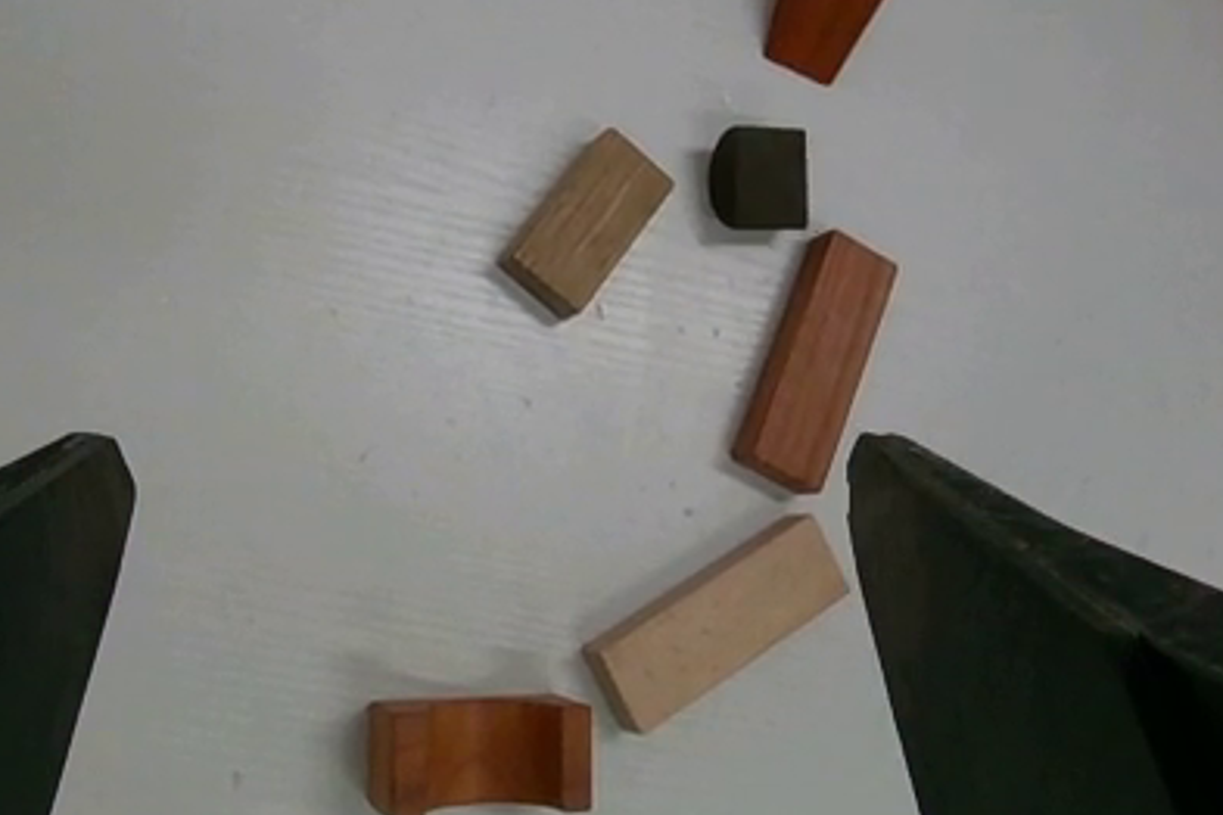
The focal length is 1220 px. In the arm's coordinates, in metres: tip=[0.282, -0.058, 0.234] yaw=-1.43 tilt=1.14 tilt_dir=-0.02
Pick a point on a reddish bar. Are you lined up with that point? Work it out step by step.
Reddish bar: at (816, 359)
Where the gripper would land, going straight down: (257, 539)
Offset right in the image ~ 0.183 m
Offset up in the image ~ 0.061 m
Image right, in the arm's axes = (cos(yaw), sin(yaw)) = (cos(-1.43), sin(-1.43)) = (0.140, -0.990)
Image up, in the arm's axes = (-sin(yaw), cos(yaw)) = (0.990, 0.140)
Move = offset right * image right + offset up * image up = 0.183 * (0.140, -0.990) + 0.061 * (0.990, 0.140) = (0.086, -0.173) m
Goal = tip + move = (0.282, -0.058) + (0.086, -0.173) = (0.368, -0.231) m
Distance to move = sqrt(0.086**2 + (-0.173)**2) = 0.193 m
Lined up (within 0.02 m)? 0.193 >= 0.02, so no
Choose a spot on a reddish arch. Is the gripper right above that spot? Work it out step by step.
Reddish arch: at (477, 757)
Where the gripper would land, going straight down: (257, 539)
Offset right in the image ~ 0.064 m
Offset up in the image ~ -0.064 m
Image right, in the arm's axes = (cos(yaw), sin(yaw)) = (cos(-1.43), sin(-1.43)) = (0.140, -0.990)
Image up, in the arm's axes = (-sin(yaw), cos(yaw)) = (0.990, 0.140)
Move = offset right * image right + offset up * image up = 0.064 * (0.140, -0.990) + (-0.064) * (0.990, 0.140) = (-0.054, -0.072) m
Goal = tip + move = (0.282, -0.058) + (-0.054, -0.072) = (0.228, -0.130) m
Distance to move = sqrt((-0.054)**2 + (-0.072)**2) = 0.090 m
Lined up (within 0.02 m)? 0.090 >= 0.02, so no
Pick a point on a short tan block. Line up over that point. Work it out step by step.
Short tan block: at (589, 222)
Where the gripper would land, going straight down: (257, 539)
Offset right in the image ~ 0.100 m
Offset up in the image ~ 0.101 m
Image right, in the arm's axes = (cos(yaw), sin(yaw)) = (cos(-1.43), sin(-1.43)) = (0.140, -0.990)
Image up, in the arm's axes = (-sin(yaw), cos(yaw)) = (0.990, 0.140)
Move = offset right * image right + offset up * image up = 0.100 * (0.140, -0.990) + 0.101 * (0.990, 0.140) = (0.114, -0.085) m
Goal = tip + move = (0.282, -0.058) + (0.114, -0.085) = (0.396, -0.143) m
Distance to move = sqrt(0.114**2 + (-0.085)**2) = 0.142 m
Lined up before moving (within 0.02 m)? 0.142 >= 0.02, so no
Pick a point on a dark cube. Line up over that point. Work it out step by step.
Dark cube: at (757, 172)
Where the gripper would land, going straight down: (257, 539)
Offset right in the image ~ 0.160 m
Offset up in the image ~ 0.123 m
Image right, in the arm's axes = (cos(yaw), sin(yaw)) = (cos(-1.43), sin(-1.43)) = (0.140, -0.990)
Image up, in the arm's axes = (-sin(yaw), cos(yaw)) = (0.990, 0.140)
Move = offset right * image right + offset up * image up = 0.160 * (0.140, -0.990) + 0.123 * (0.990, 0.140) = (0.144, -0.141) m
Goal = tip + move = (0.282, -0.058) + (0.144, -0.141) = (0.426, -0.199) m
Distance to move = sqrt(0.144**2 + (-0.141)**2) = 0.202 m
Lined up before moving (within 0.02 m)? 0.202 >= 0.02, so no
